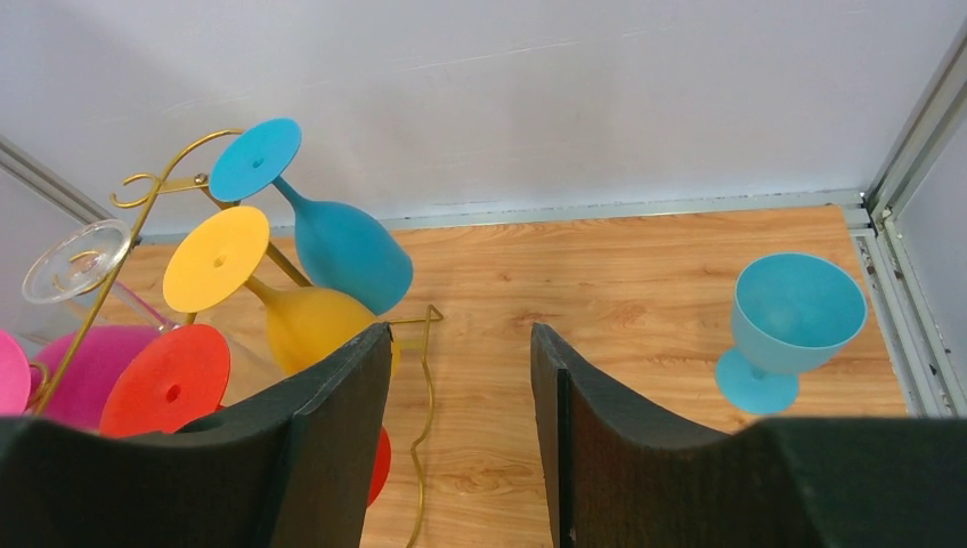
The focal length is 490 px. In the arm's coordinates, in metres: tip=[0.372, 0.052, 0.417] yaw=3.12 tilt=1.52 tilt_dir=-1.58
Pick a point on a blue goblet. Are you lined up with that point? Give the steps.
Blue goblet: at (801, 313)
Going straight down, the gripper lands at: (576, 541)
Offset right in the picture ≈ 0.215 m
Offset up in the picture ≈ 0.146 m
Picture right, in the arm's axes = (cos(yaw), sin(yaw)) = (cos(3.12), sin(3.12)) = (-1.000, 0.022)
Picture up, in the arm's axes = (-sin(yaw), cos(yaw)) = (-0.022, -1.000)
Move = offset right · picture right + offset up · picture up = 0.215 · (-1.000, 0.022) + 0.146 · (-0.022, -1.000) = (-0.218, -0.141) m
Target = tip + move = (0.372, 0.052) + (-0.218, -0.141) = (0.154, -0.089) m
Distance to move = √((-0.218)² + (-0.141)²) = 0.260 m
Lined up (within 0.02 m)? 0.260 ≥ 0.02, so no
